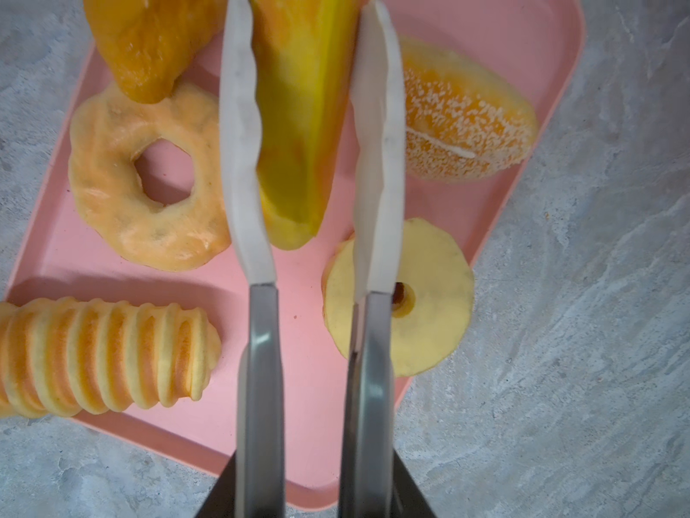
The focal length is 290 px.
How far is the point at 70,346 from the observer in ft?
0.466

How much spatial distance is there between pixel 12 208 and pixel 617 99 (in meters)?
0.422

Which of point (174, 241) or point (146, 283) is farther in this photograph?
point (146, 283)

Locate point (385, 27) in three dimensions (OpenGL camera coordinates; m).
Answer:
(0.012, 0.069, -0.100)

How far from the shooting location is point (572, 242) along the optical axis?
0.811ft

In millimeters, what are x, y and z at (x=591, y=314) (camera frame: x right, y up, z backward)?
(197, -43, -257)

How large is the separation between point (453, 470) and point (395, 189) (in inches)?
10.17

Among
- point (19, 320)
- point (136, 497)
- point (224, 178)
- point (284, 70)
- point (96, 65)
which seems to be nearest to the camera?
point (224, 178)

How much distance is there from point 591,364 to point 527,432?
75 mm

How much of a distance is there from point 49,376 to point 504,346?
0.309m

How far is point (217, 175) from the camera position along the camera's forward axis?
6.45 inches

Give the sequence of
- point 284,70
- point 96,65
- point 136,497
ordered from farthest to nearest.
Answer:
point 136,497, point 96,65, point 284,70

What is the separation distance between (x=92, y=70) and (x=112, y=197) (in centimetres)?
7.5

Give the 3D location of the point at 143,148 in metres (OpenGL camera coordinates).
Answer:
(-0.122, 0.062, -0.167)

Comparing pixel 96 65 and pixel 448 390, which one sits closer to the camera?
pixel 96 65

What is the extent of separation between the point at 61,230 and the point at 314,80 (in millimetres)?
192

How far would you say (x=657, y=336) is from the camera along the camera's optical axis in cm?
27.1

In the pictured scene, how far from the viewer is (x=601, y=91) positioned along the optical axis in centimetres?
23.9

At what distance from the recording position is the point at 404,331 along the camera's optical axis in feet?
0.570

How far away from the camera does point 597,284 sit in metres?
0.255

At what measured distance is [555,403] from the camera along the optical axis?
26.0cm

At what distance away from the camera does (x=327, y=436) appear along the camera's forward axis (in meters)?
0.219

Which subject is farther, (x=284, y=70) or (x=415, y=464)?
(x=415, y=464)
